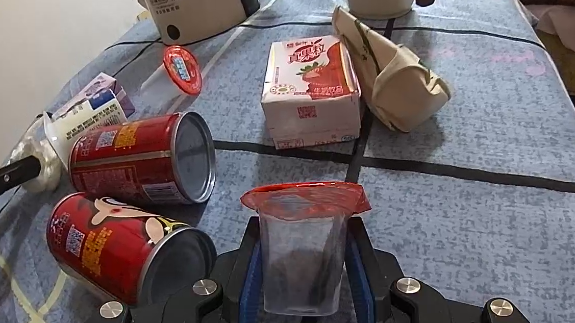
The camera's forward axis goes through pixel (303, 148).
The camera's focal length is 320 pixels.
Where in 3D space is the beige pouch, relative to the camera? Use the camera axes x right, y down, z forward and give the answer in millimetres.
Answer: (46, -35, 156)
